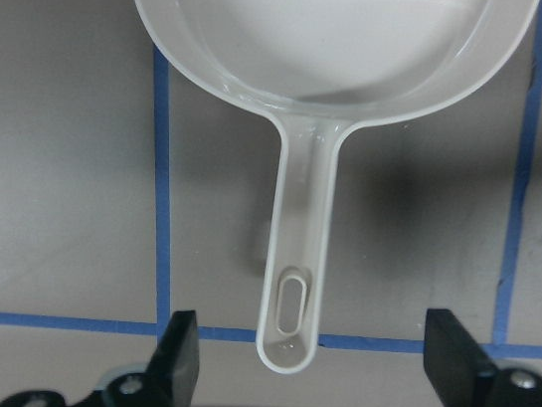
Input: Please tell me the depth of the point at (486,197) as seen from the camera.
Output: 303 mm
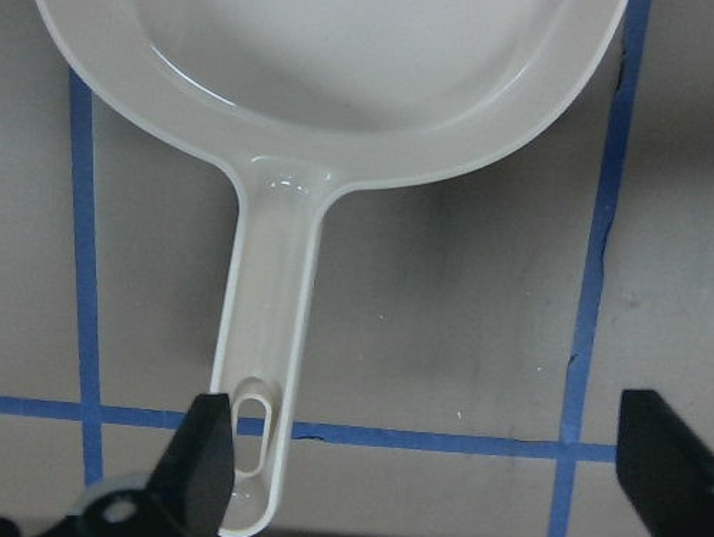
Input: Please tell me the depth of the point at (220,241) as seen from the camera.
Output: 311 mm
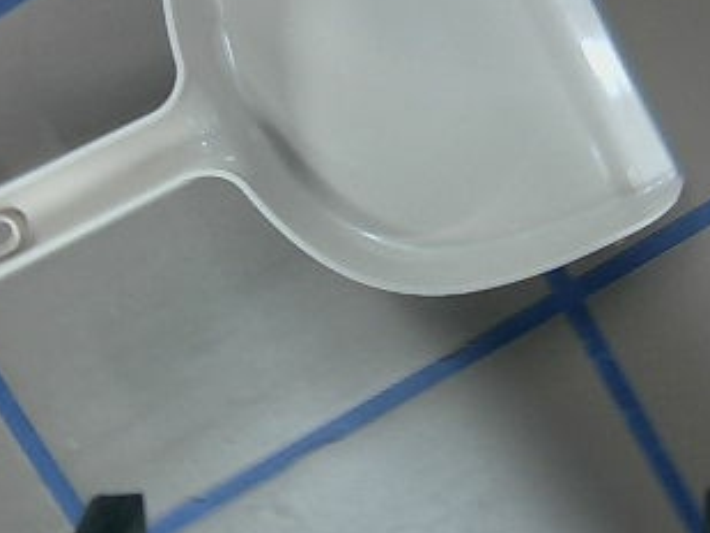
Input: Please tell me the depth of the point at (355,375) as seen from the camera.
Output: 479 mm
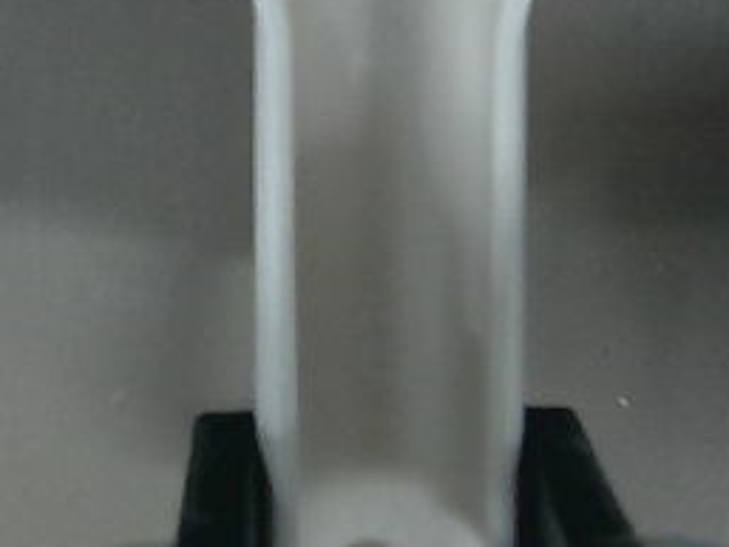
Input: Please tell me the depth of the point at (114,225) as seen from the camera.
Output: 224 mm
